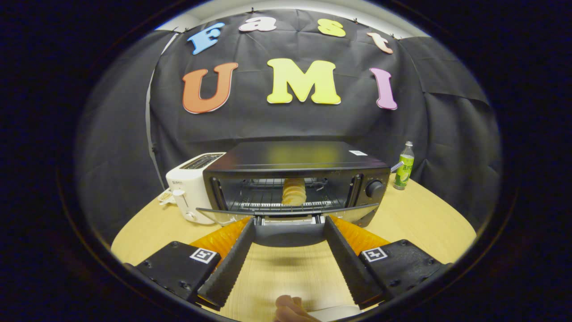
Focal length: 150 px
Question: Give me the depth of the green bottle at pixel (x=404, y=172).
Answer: about 427 millimetres

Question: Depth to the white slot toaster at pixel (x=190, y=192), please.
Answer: about 240 millimetres

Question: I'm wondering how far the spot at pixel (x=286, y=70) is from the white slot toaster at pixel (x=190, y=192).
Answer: about 736 millimetres

